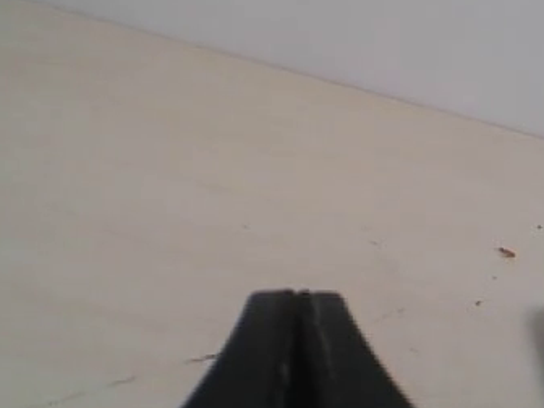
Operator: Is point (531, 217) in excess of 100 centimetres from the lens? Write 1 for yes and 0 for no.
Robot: 0
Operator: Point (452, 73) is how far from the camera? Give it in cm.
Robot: approx. 68.6 centimetres
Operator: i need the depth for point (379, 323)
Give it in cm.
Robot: approx. 45.0 centimetres
